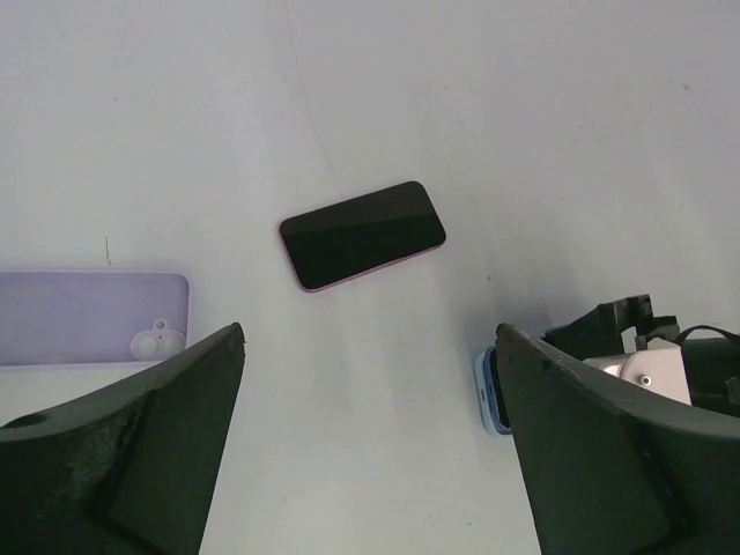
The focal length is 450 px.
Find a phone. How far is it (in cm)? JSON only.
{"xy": [335, 243], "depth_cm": 40.8}
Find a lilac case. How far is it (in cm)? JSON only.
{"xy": [60, 317], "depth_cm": 34.3}
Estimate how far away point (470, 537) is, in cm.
36.6
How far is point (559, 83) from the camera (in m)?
0.530
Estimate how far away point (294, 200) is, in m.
0.415
